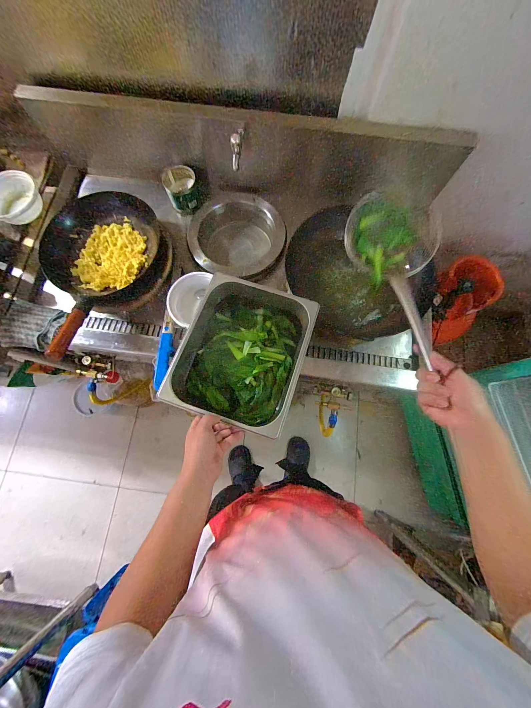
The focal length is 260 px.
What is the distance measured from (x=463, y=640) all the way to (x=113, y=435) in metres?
1.584

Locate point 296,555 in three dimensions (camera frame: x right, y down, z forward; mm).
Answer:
(38, 246, 322)

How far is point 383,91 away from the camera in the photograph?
0.645 meters

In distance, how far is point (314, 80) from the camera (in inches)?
26.04

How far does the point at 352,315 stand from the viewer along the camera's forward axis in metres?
0.754

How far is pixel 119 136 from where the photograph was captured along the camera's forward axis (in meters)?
0.846

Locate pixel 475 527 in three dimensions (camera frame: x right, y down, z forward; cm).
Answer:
(29.1, 24.0, 36.4)

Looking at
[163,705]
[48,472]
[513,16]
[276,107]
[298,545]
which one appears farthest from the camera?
[48,472]

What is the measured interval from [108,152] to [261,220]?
21.89 inches

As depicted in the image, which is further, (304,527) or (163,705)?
(304,527)

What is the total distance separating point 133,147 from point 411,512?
6.471ft

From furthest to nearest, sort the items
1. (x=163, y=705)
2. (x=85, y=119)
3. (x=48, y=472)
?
(x=48, y=472) > (x=85, y=119) > (x=163, y=705)

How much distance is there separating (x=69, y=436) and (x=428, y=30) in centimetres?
201.1

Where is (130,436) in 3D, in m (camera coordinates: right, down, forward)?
(-0.733, 0.448, 1.437)

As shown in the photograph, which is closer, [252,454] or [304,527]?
[304,527]

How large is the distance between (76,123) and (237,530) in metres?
1.188

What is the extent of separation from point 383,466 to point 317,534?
1.315 metres

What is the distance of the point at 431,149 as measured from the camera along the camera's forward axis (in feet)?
2.377

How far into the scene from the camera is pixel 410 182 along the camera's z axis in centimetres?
79.1

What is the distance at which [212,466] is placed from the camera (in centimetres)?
44.9

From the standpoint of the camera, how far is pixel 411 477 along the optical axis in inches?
55.22

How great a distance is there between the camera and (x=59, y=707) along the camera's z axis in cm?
22.7

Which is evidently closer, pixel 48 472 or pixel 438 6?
pixel 438 6
